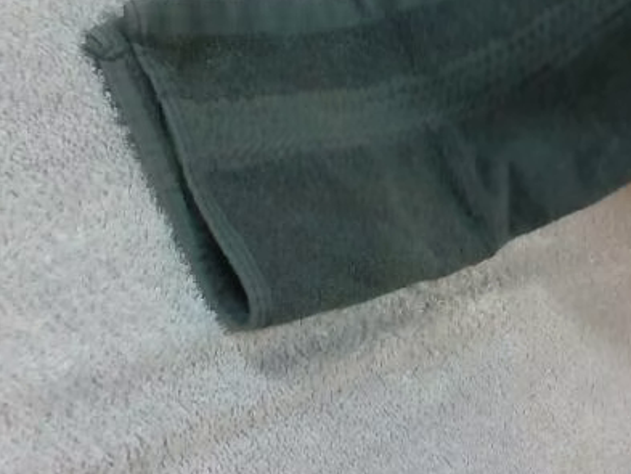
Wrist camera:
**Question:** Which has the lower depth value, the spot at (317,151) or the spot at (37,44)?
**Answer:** spot at (37,44)

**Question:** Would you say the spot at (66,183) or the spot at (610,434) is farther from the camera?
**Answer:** spot at (610,434)

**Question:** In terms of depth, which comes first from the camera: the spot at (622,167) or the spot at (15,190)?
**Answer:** spot at (15,190)

